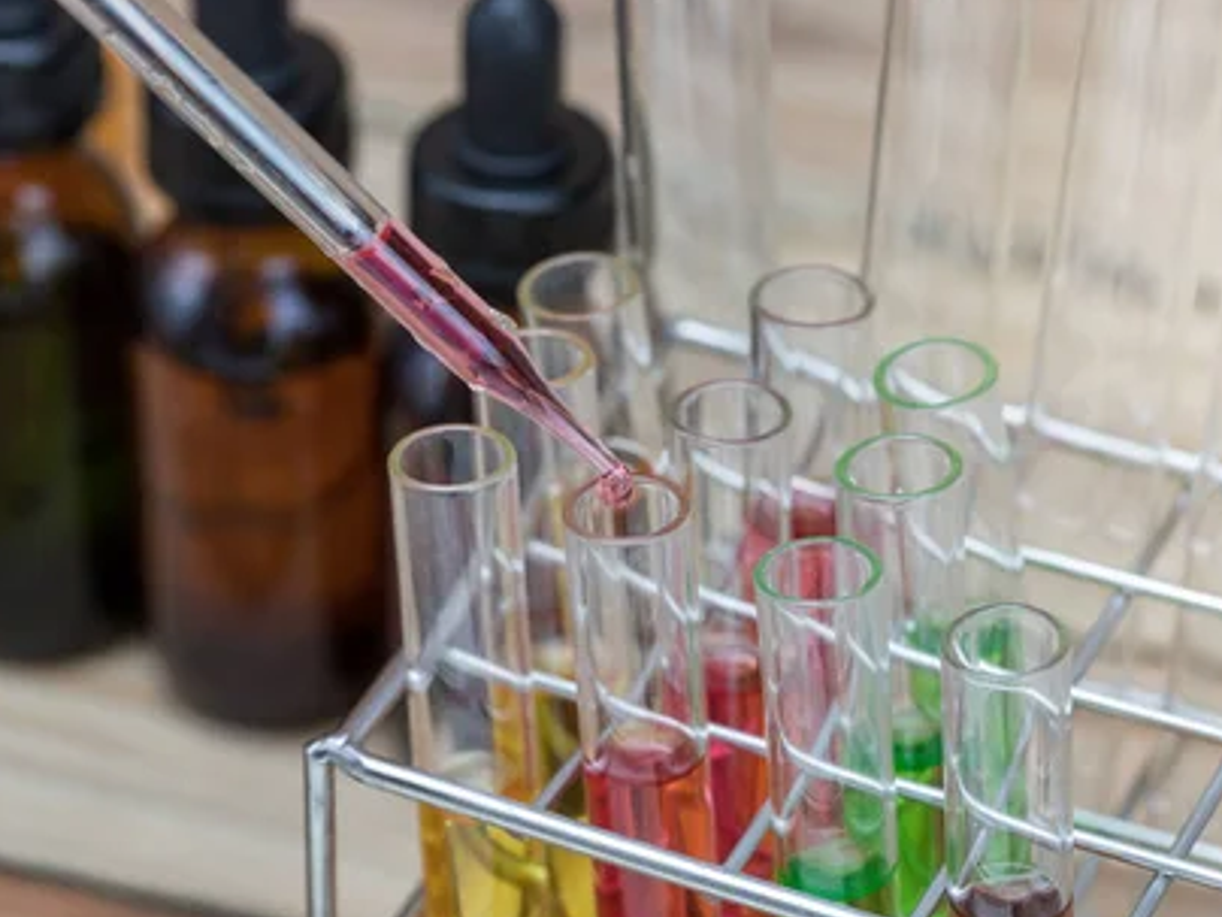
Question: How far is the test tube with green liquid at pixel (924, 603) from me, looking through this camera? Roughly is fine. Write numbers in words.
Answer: Sixty-four centimetres.

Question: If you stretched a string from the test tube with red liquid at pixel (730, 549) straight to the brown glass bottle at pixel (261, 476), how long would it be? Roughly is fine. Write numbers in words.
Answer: Thirteen centimetres.

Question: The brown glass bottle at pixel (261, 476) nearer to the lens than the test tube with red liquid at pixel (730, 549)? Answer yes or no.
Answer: No.

